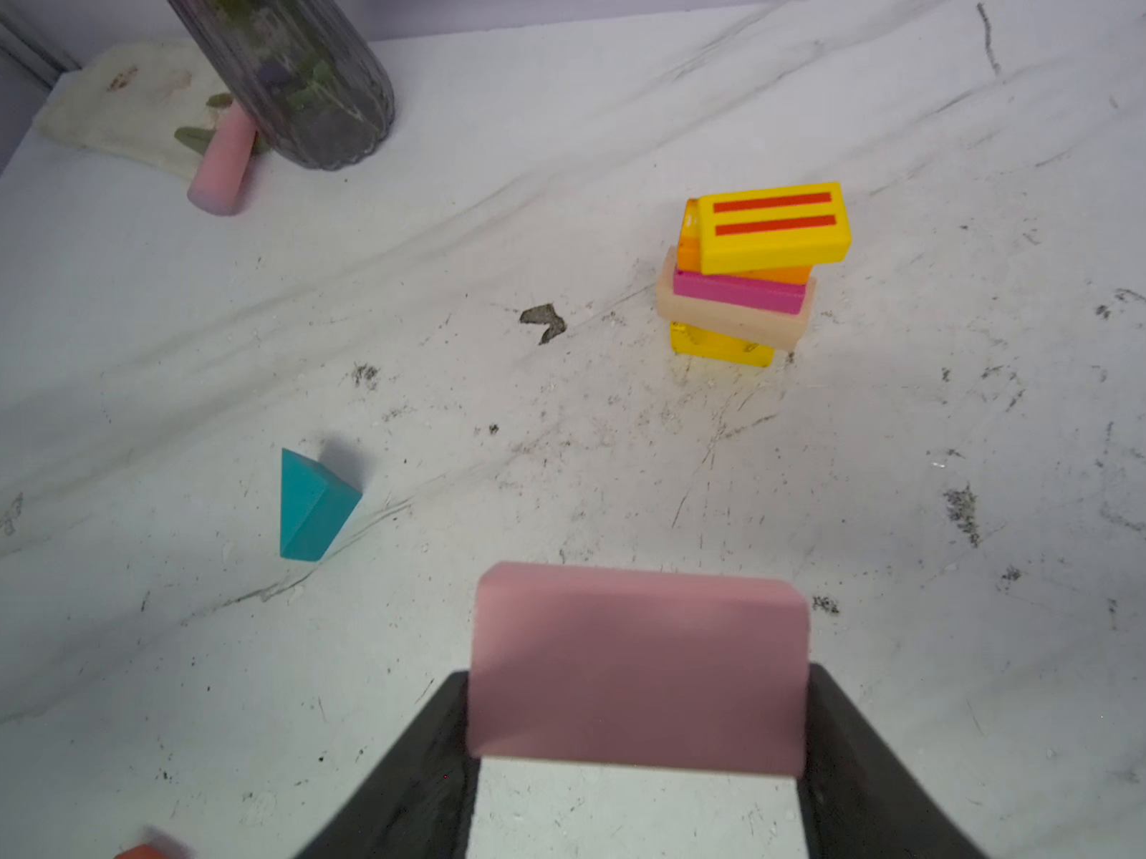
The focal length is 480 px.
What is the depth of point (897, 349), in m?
0.28
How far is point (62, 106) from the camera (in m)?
0.45
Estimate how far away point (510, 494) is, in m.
0.28
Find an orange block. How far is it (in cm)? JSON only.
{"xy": [689, 243], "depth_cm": 21.5}
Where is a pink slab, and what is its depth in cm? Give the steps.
Position in the image: (627, 666)
Edge pixels: (472, 658), (807, 679)
Size in the image = sqrt((807 - 472)^2 + (679 - 658)^2) = 336 px
Real size: about 5.8 cm
Depth = focal length * real size / size in the image = 480 * 5.8 / 336 = 8.3 cm
